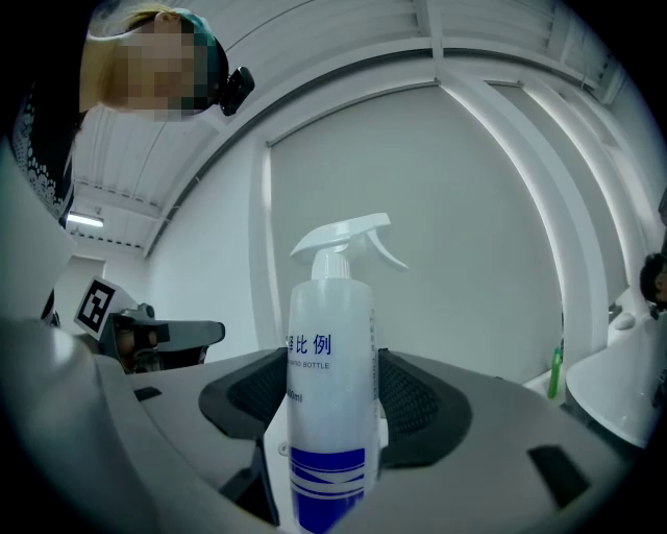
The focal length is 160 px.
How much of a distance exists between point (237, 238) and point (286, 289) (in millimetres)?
438

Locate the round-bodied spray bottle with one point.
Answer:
(330,387)

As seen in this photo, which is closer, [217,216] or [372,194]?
[372,194]

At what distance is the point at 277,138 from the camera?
44.45 inches

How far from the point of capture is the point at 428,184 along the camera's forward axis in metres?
0.706

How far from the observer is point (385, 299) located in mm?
722

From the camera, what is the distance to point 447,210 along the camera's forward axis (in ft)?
2.174

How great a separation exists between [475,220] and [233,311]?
53.88 inches

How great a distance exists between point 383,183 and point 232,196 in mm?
1025

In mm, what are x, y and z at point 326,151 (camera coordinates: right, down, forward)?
(-59, -816, 959)

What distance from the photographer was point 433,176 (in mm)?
701

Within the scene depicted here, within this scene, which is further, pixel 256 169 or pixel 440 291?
pixel 256 169

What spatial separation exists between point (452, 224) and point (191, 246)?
1995mm

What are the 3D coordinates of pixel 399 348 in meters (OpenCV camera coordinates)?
(0.305, 0.382, 0.667)

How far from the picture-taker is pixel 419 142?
29.16 inches

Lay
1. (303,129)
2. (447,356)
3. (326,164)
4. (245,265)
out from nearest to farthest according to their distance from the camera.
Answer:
(447,356)
(245,265)
(326,164)
(303,129)

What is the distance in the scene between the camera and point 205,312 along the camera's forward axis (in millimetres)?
938

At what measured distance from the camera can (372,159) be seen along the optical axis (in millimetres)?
835
